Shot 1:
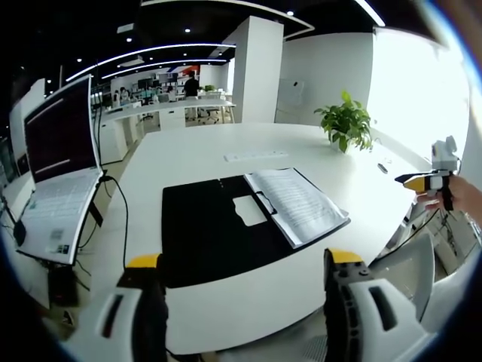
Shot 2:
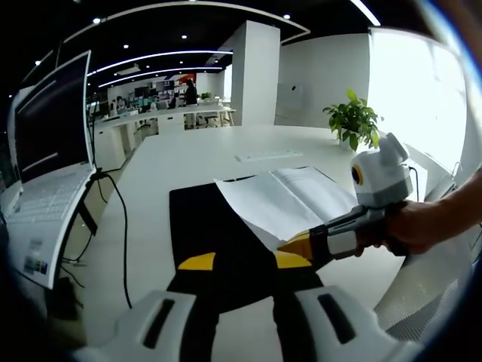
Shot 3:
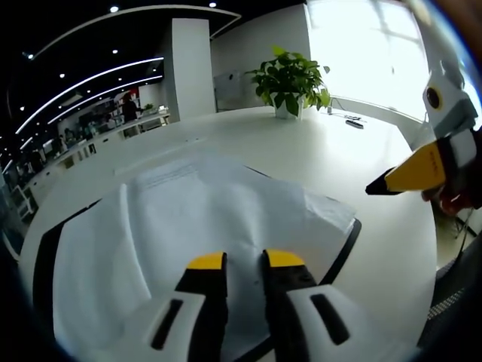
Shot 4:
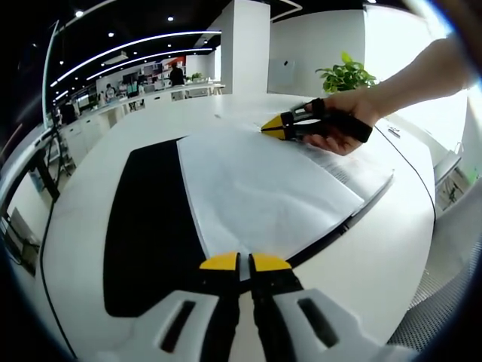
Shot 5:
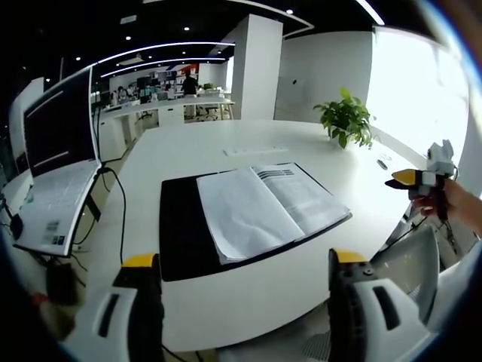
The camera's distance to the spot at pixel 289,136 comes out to 91.6 centimeters.
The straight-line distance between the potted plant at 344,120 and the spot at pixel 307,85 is 266.1 centimeters.
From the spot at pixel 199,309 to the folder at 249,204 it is 27.1 centimeters.
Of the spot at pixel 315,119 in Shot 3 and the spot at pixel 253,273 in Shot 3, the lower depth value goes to the spot at pixel 253,273 in Shot 3.
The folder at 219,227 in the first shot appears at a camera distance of 35.9 centimeters.
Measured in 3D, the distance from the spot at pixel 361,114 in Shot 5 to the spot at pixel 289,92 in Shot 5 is 300.2 centimeters.
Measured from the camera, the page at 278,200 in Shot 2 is 36.9 centimeters away.
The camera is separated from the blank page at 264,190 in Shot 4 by 18.5 centimeters.
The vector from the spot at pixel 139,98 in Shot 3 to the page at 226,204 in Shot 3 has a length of 720.8 centimeters.
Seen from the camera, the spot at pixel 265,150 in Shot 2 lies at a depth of 69.4 centimeters.
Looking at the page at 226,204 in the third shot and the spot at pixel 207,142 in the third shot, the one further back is the spot at pixel 207,142 in the third shot.
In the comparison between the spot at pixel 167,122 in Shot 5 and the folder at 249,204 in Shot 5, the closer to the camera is the folder at 249,204 in Shot 5.
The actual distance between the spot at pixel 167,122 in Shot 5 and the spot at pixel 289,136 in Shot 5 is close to 196.7 centimeters.
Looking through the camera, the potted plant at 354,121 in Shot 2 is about 68.8 centimeters away.
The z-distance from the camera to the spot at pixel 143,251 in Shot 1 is 27.4 centimeters.
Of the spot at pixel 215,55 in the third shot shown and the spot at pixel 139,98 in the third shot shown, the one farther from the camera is the spot at pixel 139,98 in the third shot shown.
